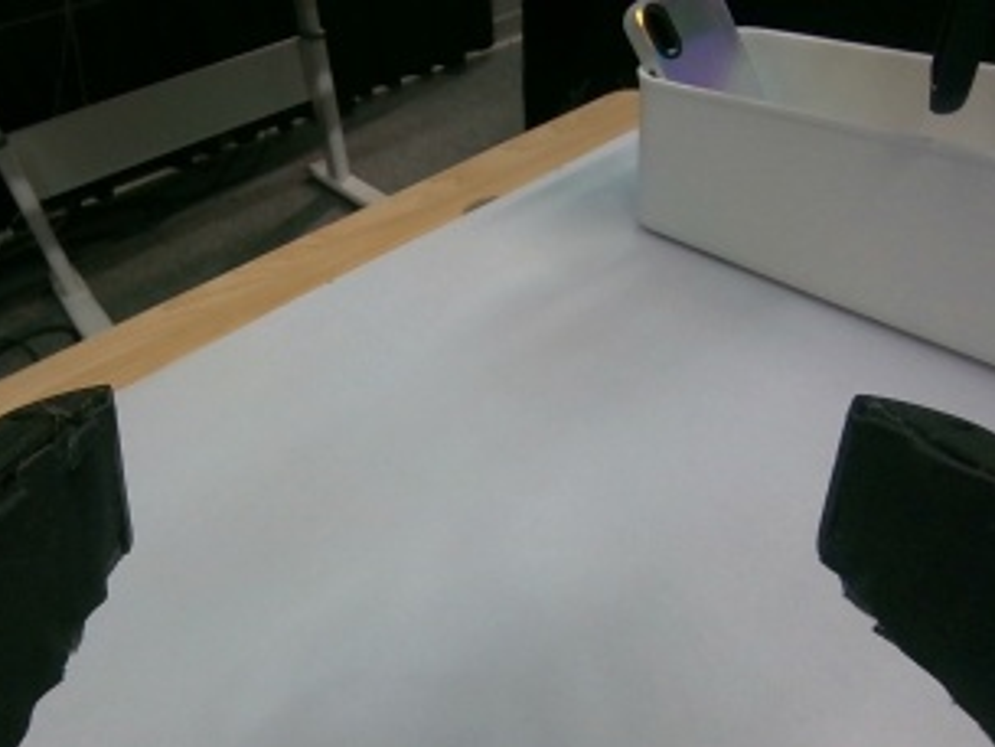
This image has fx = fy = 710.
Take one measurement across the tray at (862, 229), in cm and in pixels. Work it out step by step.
Real span ≈ 13.7 cm
Edge pixels: (842, 308), (895, 49)
Apparent span = sqrt((895 - 842)^2 + (308 - 49)^2) = 264 px
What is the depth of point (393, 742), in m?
0.225
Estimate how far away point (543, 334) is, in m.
0.371
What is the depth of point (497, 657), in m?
0.243
